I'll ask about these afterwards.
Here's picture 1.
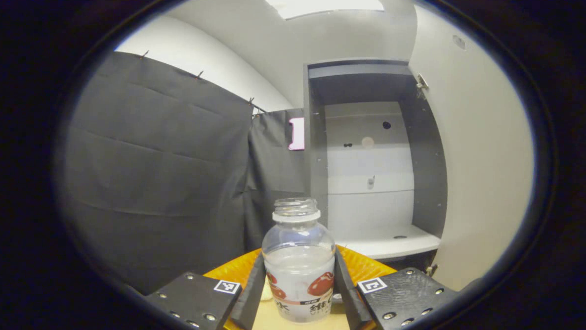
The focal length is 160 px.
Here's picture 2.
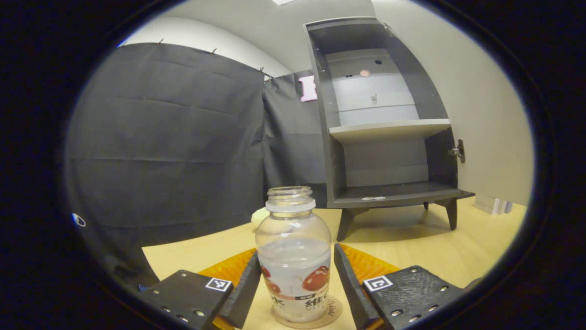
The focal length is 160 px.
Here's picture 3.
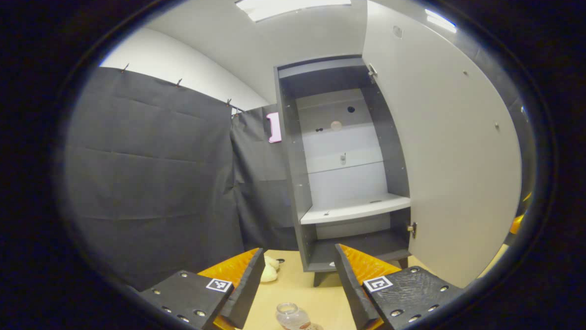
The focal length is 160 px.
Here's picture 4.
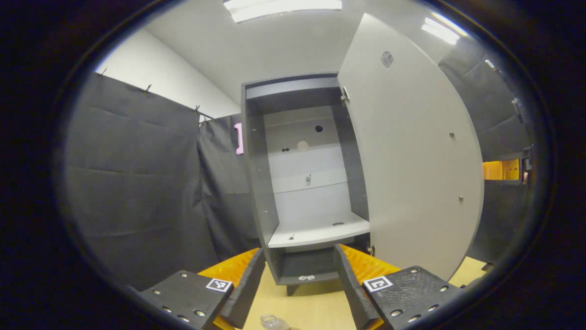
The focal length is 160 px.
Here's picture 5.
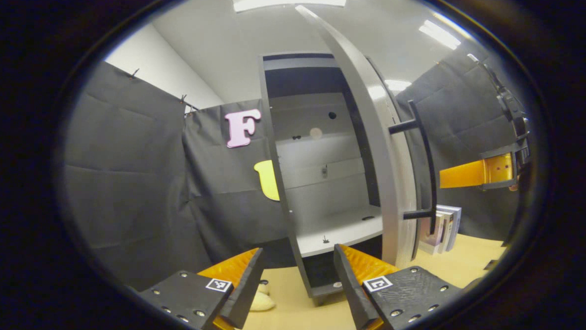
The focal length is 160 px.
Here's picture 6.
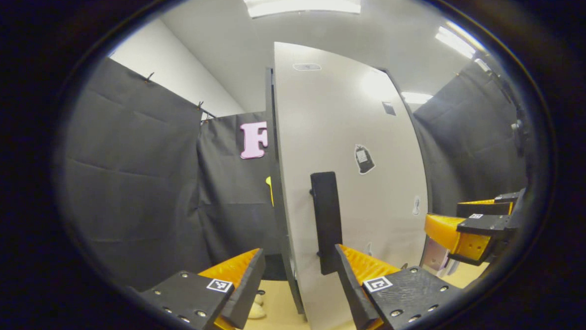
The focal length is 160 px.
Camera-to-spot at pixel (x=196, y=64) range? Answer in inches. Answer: Approx. 55.1 in
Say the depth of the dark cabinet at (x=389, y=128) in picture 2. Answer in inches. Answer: Approx. 13.5 in
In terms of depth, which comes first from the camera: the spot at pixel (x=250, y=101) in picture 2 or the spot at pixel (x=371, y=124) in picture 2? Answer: The spot at pixel (x=371, y=124) in picture 2
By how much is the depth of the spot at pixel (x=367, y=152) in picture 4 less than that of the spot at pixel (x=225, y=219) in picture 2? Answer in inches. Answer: 18.1 in
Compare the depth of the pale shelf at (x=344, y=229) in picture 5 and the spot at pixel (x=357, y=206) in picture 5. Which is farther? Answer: The spot at pixel (x=357, y=206) in picture 5
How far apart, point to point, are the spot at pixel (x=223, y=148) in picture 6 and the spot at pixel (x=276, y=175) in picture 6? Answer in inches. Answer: Approx. 35.3 in
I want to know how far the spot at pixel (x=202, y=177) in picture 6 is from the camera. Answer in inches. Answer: Approx. 37.3 in
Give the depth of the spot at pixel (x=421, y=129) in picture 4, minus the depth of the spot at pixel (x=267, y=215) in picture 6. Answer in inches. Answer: -27.2 in
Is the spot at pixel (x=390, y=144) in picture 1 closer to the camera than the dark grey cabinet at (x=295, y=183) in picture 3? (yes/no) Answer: No
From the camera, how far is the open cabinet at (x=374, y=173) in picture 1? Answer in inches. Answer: Approx. 22.3 in
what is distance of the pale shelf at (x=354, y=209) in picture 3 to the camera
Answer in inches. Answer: Approx. 18.6 in
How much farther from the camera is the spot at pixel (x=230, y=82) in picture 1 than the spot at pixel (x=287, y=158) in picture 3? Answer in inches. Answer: 41.1 in
